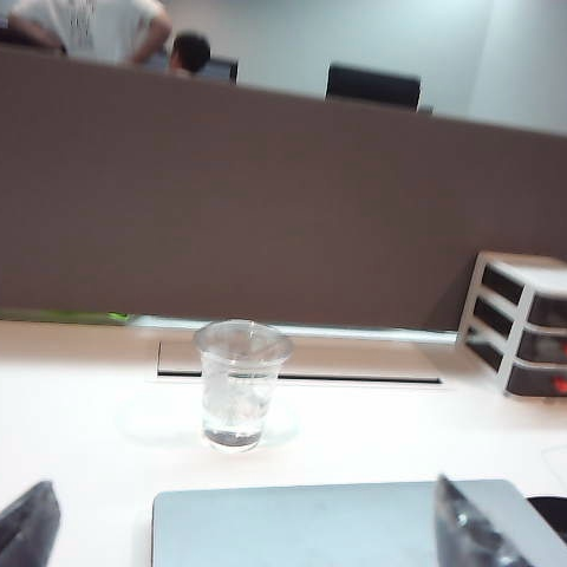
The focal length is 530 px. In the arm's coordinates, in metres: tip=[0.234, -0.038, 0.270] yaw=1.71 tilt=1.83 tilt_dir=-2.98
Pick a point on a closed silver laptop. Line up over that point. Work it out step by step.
Closed silver laptop: pixel (346, 525)
Spot straight below the gripper: below the image
Offset right in the image ≈ 0.075 m
Offset up in the image ≈ 0.274 m
Image right, in the arm's axes = (cos(yaw), sin(yaw)) = (cos(1.71), sin(1.71)) = (-0.139, 0.990)
Image up, in the arm's axes = (-sin(yaw), cos(yaw)) = (-0.990, -0.139)
Move = offset right × image right + offset up × image up = 0.075 × (-0.139, 0.990) + 0.274 × (-0.990, -0.139) = (-0.282, 0.036) m
Target = tip + move = (0.234, -0.038) + (-0.282, 0.036) = (-0.048, -0.002) m
Length of the move = √((-0.282)² + 0.036²) = 0.284 m
Lined up already (within 0.02 m)? 0.284 ≥ 0.02, so no
